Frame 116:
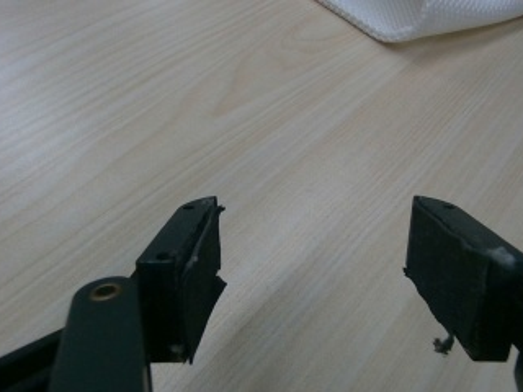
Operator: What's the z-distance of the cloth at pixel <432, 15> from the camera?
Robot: The z-distance from the camera to the cloth at pixel <432, 15> is 22.5cm.
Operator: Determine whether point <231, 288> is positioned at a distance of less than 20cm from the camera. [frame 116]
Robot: Yes.
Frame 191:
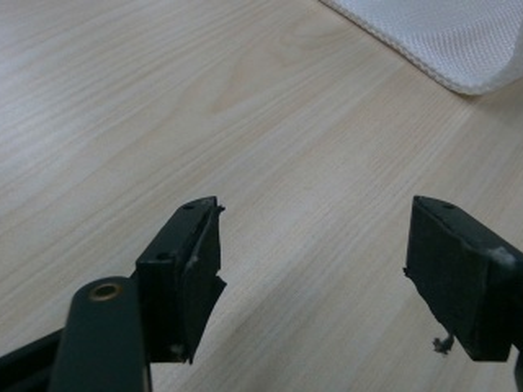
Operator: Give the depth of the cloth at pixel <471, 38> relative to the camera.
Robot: Measured from the camera, the cloth at pixel <471, 38> is 23.4cm away.
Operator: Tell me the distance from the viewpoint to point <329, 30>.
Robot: In camera coordinates, point <329, 30> has a depth of 24.0cm.
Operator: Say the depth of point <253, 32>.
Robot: By my estimate, point <253, 32> is 23.6cm from the camera.
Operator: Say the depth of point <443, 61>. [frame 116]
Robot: In camera coordinates, point <443, 61> has a depth of 22.6cm.
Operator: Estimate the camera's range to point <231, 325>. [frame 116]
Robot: By my estimate, point <231, 325> is 13.3cm from the camera.
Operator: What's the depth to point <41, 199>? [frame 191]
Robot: Point <41, 199> appears at a camera distance of 16.3cm.
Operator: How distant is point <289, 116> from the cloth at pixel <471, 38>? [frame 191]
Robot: The actual distance between the cloth at pixel <471, 38> and point <289, 116> is close to 15.1cm.
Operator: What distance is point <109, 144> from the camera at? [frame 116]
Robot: Measured from the camera, point <109, 144> is 18.3cm away.
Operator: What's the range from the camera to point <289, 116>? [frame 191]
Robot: The camera sees point <289, 116> at a depth of 19.3cm.
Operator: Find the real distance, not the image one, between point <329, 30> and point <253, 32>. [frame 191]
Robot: The actual distance between point <329, 30> and point <253, 32> is close to 5.2cm.
